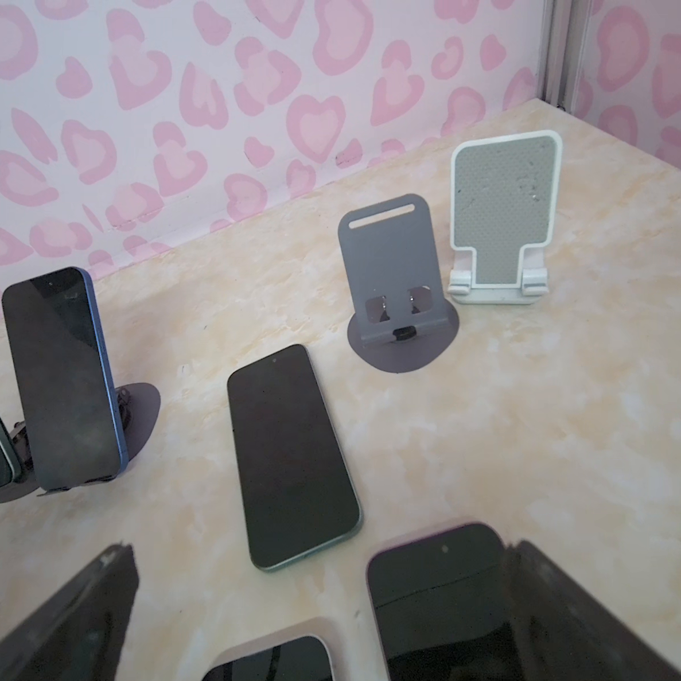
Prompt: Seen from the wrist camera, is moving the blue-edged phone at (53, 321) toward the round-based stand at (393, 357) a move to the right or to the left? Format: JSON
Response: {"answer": "right"}

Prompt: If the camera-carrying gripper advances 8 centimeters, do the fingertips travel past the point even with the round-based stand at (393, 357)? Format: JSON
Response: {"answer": false}

